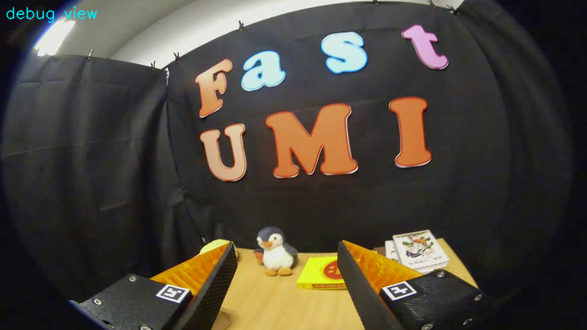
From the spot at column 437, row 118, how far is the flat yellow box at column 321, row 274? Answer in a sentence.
The direct distance between the spot at column 437, row 118 and the flat yellow box at column 321, row 274 works out to 822 mm.

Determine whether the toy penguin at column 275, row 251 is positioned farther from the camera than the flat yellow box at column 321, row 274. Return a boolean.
true

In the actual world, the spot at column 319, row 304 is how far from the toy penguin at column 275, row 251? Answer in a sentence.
The actual distance between the spot at column 319, row 304 and the toy penguin at column 275, row 251 is close to 284 mm.

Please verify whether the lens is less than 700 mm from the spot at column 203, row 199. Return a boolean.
false

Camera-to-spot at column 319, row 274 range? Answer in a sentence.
Relative to the camera, the spot at column 319, row 274 sits at a depth of 550 mm.

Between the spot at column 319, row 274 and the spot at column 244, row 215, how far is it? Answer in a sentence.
The real-world distance between the spot at column 244, row 215 and the spot at column 319, row 274 is approximately 614 mm.

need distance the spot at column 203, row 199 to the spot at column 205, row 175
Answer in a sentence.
The spot at column 205, row 175 lies at a distance from the spot at column 203, row 199 of about 189 mm.

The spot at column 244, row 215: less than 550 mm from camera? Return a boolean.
false

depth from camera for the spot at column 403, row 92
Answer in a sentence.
Measured from the camera, the spot at column 403, row 92 is 688 mm away.

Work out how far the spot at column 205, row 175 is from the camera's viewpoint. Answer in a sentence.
The z-distance from the camera to the spot at column 205, row 175 is 1111 mm.

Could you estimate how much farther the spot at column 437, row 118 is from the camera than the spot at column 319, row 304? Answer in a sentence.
The depth of the spot at column 437, row 118 exceeds that of the spot at column 319, row 304 by 211 mm.

